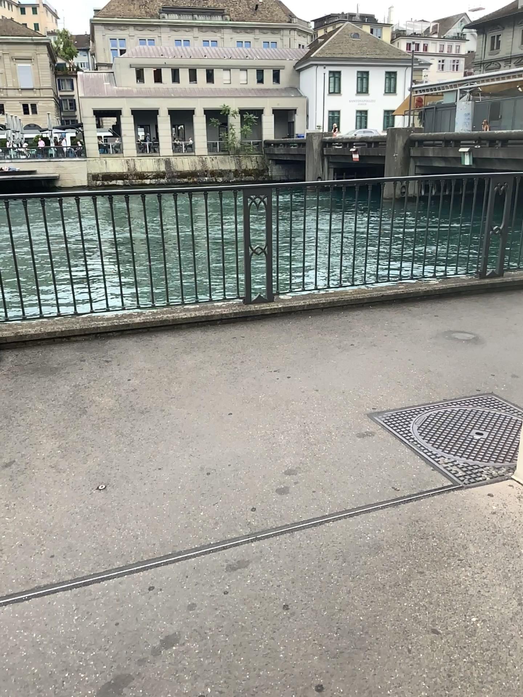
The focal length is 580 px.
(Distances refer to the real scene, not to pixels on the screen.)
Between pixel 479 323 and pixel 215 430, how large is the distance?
2.65 meters

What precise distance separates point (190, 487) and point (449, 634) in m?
1.22

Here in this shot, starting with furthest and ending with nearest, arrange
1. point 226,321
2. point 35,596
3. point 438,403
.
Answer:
point 226,321, point 438,403, point 35,596

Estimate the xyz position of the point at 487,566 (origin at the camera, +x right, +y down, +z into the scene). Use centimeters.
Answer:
(80, 79, 203)

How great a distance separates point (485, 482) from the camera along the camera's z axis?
8.27ft

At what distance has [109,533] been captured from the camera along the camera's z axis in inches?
89.6

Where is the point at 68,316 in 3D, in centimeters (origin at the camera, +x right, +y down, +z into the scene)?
(-159, -21, 479)

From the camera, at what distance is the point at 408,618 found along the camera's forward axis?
1821 millimetres

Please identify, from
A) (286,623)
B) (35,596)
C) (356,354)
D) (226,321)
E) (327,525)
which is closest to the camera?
(286,623)

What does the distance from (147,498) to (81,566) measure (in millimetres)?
440

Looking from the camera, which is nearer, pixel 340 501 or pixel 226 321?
pixel 340 501

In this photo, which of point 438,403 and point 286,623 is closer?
point 286,623

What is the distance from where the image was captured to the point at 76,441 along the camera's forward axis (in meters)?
2.99

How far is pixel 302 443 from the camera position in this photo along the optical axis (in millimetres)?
2914

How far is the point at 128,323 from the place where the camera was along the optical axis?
15.7 ft

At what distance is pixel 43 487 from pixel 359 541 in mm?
1409

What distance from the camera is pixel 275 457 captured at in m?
2.79

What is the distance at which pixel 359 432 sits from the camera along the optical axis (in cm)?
300

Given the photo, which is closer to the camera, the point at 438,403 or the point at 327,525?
the point at 327,525

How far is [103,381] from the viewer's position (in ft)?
12.2

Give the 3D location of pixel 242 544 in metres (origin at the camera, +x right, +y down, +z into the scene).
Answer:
(-0.07, 0.77, 2.18)

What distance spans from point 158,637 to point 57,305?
3545 mm

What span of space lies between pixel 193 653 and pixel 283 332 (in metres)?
3.01
